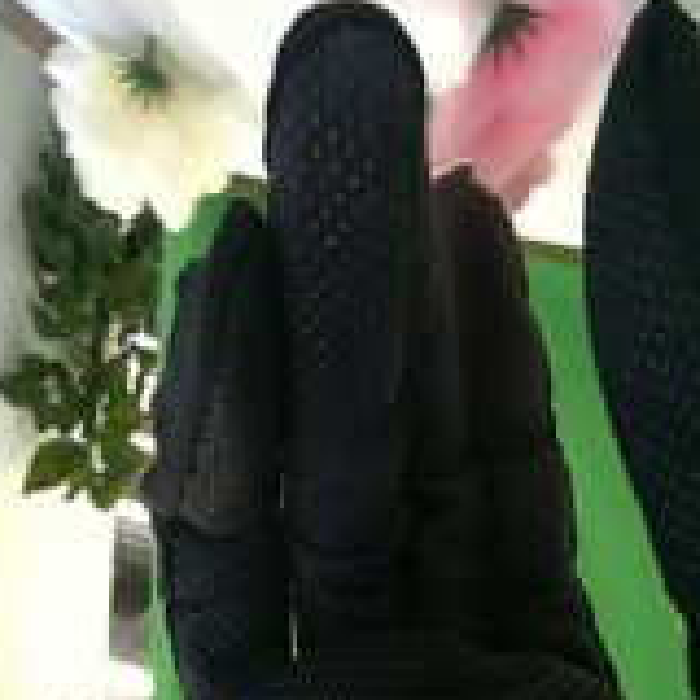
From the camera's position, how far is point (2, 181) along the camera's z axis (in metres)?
2.62

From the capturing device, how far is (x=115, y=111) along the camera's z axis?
0.21 meters

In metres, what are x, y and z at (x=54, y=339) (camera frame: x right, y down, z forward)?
(-1.579, -0.028, 2.798)

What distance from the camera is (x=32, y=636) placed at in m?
3.05

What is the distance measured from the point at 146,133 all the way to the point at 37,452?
3.09 metres

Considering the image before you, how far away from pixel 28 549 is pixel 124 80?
3322 millimetres

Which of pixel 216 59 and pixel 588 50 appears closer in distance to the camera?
pixel 588 50

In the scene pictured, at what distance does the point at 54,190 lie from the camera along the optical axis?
2704 mm

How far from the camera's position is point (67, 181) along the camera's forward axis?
270.2cm

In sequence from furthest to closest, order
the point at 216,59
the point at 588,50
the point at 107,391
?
the point at 107,391 > the point at 216,59 > the point at 588,50

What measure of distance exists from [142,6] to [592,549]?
1.17 metres

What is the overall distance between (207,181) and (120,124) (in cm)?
3.7

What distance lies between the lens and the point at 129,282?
282.5 cm

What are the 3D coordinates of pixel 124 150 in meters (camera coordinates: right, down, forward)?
(-0.088, -0.044, 0.206)

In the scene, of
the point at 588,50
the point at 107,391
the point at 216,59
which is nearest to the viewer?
the point at 588,50

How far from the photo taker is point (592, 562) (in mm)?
1105

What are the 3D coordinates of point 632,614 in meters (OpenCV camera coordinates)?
(0.665, 0.351, 1.089)

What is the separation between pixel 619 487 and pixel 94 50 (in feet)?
3.87

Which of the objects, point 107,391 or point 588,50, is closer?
point 588,50

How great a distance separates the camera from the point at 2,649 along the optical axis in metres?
2.87

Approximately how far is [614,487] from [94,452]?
2.77 meters

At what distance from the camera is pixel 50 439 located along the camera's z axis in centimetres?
286.8
